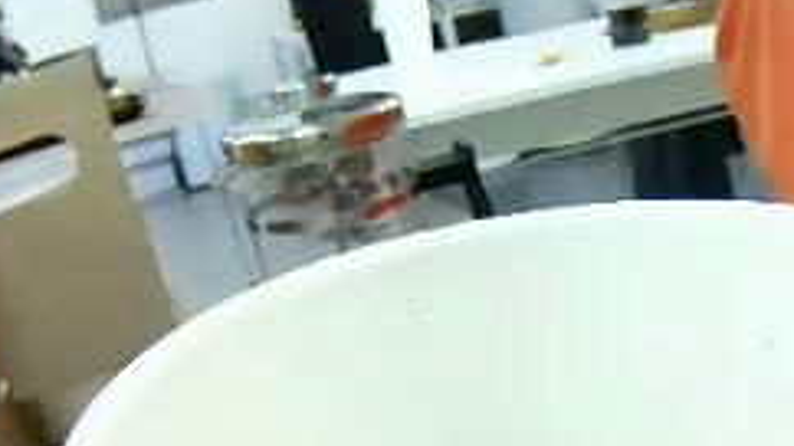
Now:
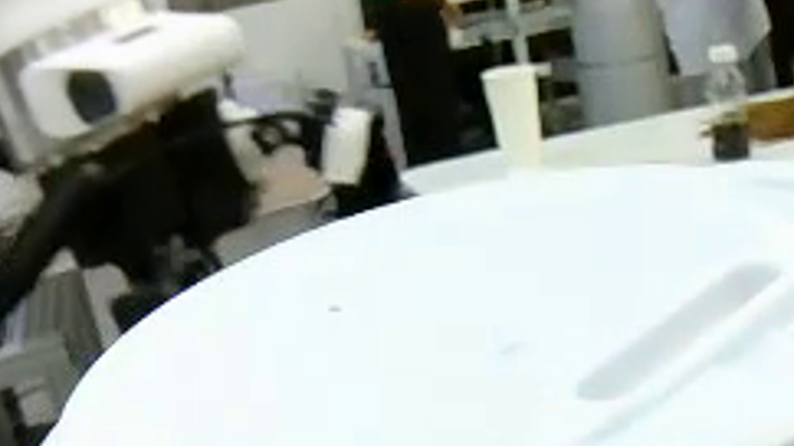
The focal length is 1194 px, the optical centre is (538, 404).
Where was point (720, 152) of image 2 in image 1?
[618, 41]
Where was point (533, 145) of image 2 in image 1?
[424, 51]
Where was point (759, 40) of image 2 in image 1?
out of view
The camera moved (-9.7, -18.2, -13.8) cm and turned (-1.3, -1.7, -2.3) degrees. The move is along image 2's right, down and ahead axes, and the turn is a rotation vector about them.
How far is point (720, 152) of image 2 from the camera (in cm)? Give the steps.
In image 1: (618, 41)
Lens distortion: too large to triangulate
Depth ≈ 187.4 cm
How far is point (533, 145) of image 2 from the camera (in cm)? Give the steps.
In image 1: (424, 51)
Lens distortion: too large to triangulate
Depth ≈ 201.4 cm
